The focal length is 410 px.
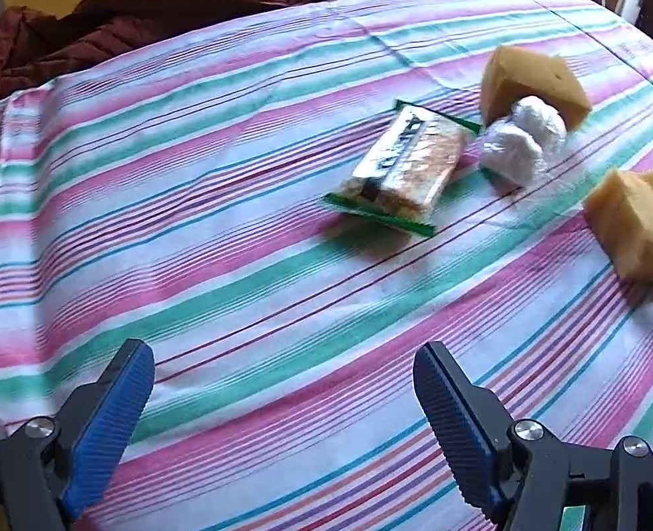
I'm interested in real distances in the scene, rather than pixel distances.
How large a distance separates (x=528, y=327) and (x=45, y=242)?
0.920 ft

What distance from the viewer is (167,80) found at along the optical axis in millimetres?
297

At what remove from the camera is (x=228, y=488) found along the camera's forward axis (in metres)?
0.14

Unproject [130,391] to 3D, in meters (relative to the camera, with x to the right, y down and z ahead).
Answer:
(-0.050, 0.034, 0.094)

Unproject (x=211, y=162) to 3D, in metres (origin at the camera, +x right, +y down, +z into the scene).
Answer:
(-0.072, -0.064, 0.243)

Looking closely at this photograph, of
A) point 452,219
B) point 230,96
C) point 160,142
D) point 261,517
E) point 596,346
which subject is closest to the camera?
point 261,517

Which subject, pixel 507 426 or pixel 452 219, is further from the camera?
pixel 452 219

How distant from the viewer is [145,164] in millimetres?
242

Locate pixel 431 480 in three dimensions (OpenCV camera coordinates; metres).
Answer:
(0.045, 0.089, 0.149)

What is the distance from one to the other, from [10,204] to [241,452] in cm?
23.3

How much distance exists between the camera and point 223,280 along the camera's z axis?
0.20 metres

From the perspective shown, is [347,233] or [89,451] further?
[347,233]

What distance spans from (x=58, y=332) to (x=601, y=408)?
280 mm

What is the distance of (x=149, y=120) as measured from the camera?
0.27m

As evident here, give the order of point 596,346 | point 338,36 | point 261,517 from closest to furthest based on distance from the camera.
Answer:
point 261,517, point 596,346, point 338,36

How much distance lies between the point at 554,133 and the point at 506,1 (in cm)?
35.3

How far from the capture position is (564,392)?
0.17 metres

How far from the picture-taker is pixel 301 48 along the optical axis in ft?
1.07

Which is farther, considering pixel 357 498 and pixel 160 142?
pixel 160 142

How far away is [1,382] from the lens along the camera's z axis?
0.16m

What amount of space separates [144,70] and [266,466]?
1.080 feet

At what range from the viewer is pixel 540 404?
165 millimetres

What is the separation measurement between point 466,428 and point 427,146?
7.21 inches
